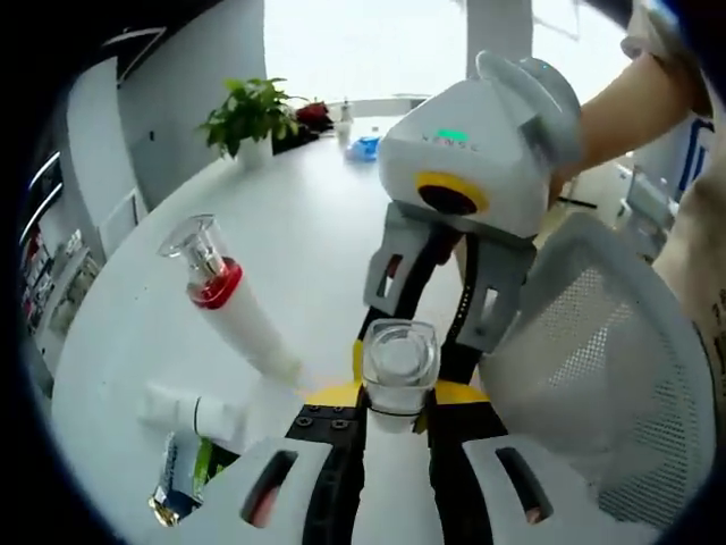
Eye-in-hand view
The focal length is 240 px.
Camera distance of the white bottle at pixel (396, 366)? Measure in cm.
Looks like 8.7 centimeters.
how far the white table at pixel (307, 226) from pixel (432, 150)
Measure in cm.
Looks like 36.3 centimeters.
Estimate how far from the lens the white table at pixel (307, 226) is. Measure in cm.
Looks like 39.4 centimeters.
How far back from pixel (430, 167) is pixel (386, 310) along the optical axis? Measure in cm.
About 6.4 centimeters further away.
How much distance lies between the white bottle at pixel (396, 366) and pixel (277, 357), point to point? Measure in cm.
The distance is about 14.2 centimeters.
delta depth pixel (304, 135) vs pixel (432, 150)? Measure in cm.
My estimate is 79.7 centimeters.
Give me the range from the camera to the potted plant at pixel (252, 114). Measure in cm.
The depth is 56.2 centimeters.
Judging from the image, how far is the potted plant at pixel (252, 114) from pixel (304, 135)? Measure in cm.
Estimated: 32.4 centimeters.
